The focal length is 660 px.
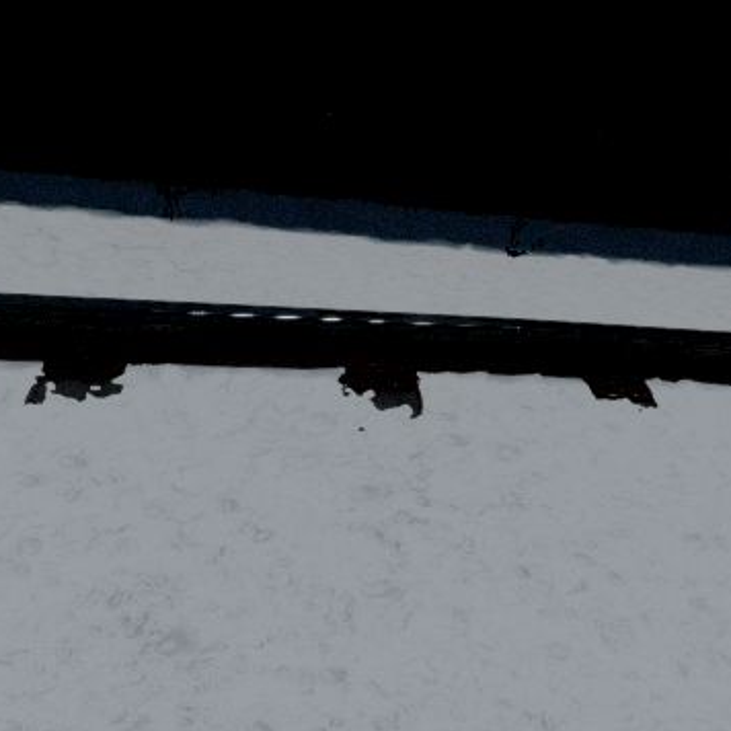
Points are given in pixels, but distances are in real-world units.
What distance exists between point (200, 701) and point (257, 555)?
365 millimetres

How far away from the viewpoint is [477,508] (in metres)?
1.93

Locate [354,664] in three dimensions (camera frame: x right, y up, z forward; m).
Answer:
(-0.02, -0.69, 1.55)

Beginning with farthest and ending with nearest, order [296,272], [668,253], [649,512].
[668,253]
[296,272]
[649,512]

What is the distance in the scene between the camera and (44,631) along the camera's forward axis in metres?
1.56

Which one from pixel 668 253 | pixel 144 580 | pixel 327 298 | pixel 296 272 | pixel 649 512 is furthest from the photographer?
pixel 668 253

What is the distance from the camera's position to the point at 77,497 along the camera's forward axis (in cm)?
185

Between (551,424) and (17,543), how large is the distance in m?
1.60

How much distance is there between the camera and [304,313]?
2.31 m

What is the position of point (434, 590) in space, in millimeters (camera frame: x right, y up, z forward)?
(185, -577, 1703)

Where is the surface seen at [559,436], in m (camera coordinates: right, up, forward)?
(0.67, -0.24, 2.20)

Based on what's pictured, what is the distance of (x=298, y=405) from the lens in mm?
2195

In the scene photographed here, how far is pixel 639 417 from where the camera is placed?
2.32 meters

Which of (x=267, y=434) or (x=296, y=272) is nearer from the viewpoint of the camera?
(x=267, y=434)

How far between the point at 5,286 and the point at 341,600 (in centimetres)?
179

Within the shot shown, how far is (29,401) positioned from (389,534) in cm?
118

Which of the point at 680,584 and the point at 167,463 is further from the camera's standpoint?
the point at 167,463

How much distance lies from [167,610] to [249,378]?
87 cm

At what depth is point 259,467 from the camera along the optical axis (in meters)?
2.01

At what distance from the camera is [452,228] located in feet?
12.3

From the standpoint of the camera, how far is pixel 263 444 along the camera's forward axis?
209cm

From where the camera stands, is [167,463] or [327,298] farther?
[327,298]

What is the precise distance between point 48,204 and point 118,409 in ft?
5.88
